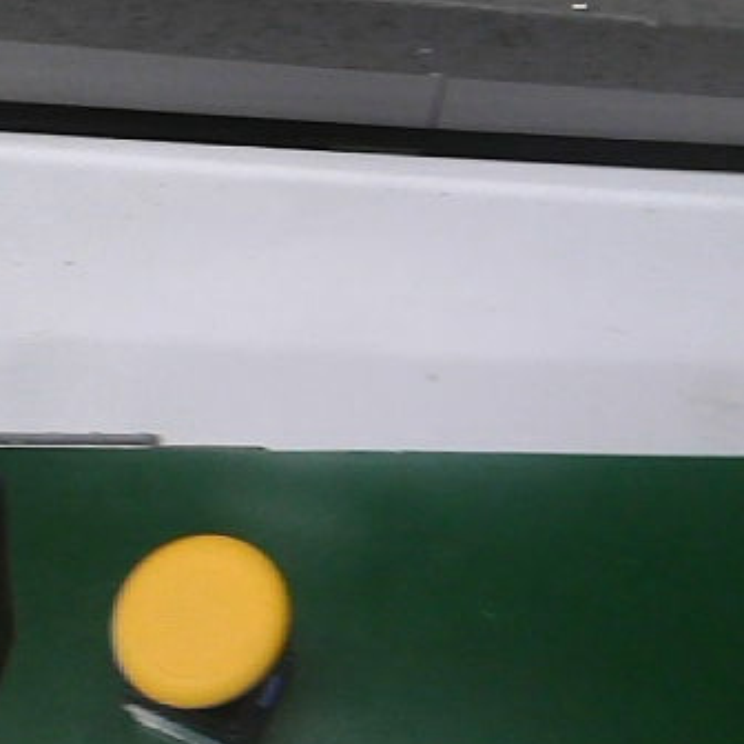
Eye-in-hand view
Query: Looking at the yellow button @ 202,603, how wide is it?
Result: Approx. 0.039 meters.
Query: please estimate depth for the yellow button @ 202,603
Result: Approx. 0.244 meters.
